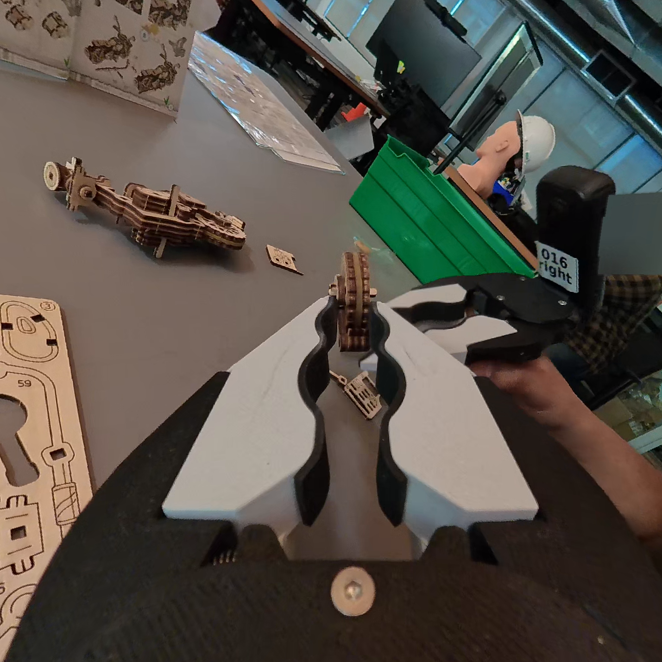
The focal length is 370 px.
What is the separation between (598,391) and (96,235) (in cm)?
256.1

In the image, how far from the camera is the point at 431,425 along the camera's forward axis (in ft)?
0.258

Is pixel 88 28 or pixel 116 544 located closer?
pixel 116 544

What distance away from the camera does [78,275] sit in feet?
0.609

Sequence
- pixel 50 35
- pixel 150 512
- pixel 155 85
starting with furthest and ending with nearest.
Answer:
pixel 155 85
pixel 50 35
pixel 150 512

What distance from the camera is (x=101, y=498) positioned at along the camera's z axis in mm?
69

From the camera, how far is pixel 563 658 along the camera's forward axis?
0.041 meters

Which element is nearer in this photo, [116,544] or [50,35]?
[116,544]

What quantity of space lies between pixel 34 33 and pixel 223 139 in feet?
0.545

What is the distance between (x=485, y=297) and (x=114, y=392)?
234 mm

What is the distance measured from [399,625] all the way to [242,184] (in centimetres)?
37.3

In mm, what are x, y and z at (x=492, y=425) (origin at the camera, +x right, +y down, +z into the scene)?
(35, 21, 77)

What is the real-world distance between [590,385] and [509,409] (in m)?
2.526

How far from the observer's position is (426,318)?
273 millimetres

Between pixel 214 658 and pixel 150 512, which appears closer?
pixel 214 658

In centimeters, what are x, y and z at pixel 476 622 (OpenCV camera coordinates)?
(1.9, 3.7, 4.5)

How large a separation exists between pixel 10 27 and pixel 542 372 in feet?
1.363

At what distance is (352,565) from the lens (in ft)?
0.170

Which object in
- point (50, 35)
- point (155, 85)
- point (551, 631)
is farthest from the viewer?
point (155, 85)

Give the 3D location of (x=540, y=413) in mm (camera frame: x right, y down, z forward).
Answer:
(166, 65, 279)

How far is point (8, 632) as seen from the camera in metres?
0.100

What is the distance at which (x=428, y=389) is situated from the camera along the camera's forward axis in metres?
0.088

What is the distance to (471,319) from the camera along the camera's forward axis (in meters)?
0.241
